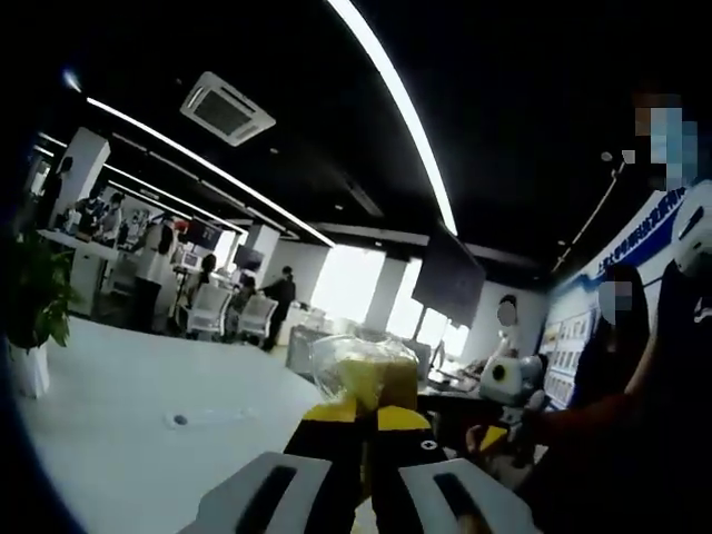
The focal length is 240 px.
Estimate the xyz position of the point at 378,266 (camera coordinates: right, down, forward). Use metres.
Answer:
(0.223, -0.438, 4.828)

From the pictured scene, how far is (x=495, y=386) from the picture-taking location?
0.298 metres

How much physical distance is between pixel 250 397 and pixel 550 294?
4.126 meters

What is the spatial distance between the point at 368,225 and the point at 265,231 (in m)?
2.803

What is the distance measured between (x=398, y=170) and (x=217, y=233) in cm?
247.7

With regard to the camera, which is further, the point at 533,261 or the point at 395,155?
the point at 533,261

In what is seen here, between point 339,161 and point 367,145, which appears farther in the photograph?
point 339,161

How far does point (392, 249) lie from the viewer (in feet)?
15.792

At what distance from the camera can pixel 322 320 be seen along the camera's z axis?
407.5cm

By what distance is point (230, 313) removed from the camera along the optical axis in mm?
2749

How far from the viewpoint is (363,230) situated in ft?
13.731

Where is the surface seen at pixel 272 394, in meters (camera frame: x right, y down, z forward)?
(-0.347, 0.385, 0.741)

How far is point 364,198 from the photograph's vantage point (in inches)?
126.62

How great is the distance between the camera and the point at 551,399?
1.710 m

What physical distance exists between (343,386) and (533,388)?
319mm

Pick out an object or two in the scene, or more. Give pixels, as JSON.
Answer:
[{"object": "potted plant", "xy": [32, 324]}, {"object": "clear plastic bag", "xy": [367, 375]}, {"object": "white table", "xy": [122, 434]}]

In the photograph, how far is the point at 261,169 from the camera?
3.000m

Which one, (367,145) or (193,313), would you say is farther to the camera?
(367,145)
